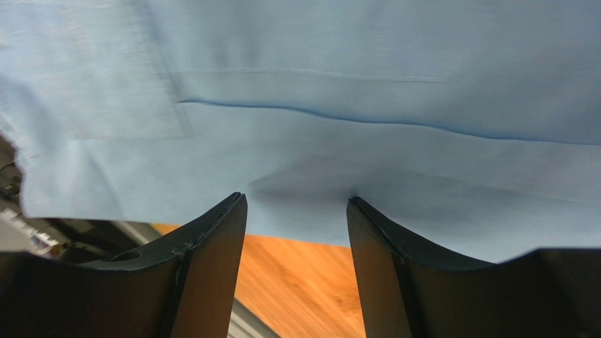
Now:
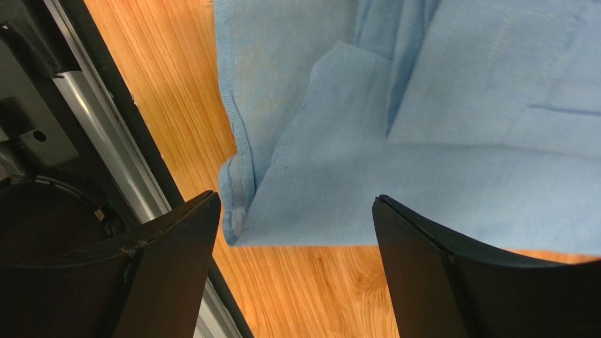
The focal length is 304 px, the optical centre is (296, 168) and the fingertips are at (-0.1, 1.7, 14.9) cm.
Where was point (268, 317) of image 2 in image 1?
[279, 321]
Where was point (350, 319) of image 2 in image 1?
[349, 329]
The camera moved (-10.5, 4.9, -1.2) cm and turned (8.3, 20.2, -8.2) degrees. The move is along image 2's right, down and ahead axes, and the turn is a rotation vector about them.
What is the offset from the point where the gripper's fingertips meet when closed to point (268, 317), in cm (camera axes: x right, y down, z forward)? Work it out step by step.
Same point in image 1: (279, 321)
Lens distortion: small
With the camera's turn undone = (279, 321) rotated by (-8.3, -20.2, 8.2) degrees = (126, 389)
Shift in x = 126 − 268 = -142 px
Pixels from centre = 126 − 296 = -170 px
Depth = (focal length × move right − pixels from centre × move ahead) / shift = (304 × (-10.5) − (-170) × (-1.2)) / (-142) = (-3192 − 204) / (-142) = -3396 / (-142) = 23.9 cm
Right of the camera = (x − centre x) × depth / focal length = (268 − 296) × 23.9 / 304 = -2.2 cm
Down from the camera = (y − centre y) × depth / focal length = (317 − 168) × 23.9 / 304 = 11.7 cm
Offset = (right, down, depth) − fingertips = (-2.2, 11.7, 23.9) − (-0.1, 1.7, 14.9) = (-2.1, 10.0, 9.0) cm
Between the fingers? no
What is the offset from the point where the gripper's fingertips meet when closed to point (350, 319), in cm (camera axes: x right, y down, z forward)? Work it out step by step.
Same point in image 1: (349, 329)
Lens distortion: small
With the camera's turn undone = (349, 329) rotated by (-8.3, -20.2, 8.2) degrees = (211, 392)
Shift in x = 211 − 350 = -139 px
Pixels from centre = 211 − 296 = -85 px
Depth = (focal length × move right − pixels from centre × move ahead) / shift = (304 × (-10.5) − (-85) × (-1.2)) / (-139) = (-3192 − 102) / (-139) = -3294 / (-139) = 23.7 cm
Right of the camera = (x − centre x) × depth / focal length = (350 − 296) × 23.7 / 304 = 4.2 cm
Down from the camera = (y − centre y) × depth / focal length = (319 − 168) × 23.7 / 304 = 11.8 cm
Offset = (right, down, depth) − fingertips = (4.2, 11.8, 23.7) − (-0.1, 1.7, 14.9) = (4.3, 10.1, 8.8) cm
Between the fingers? no
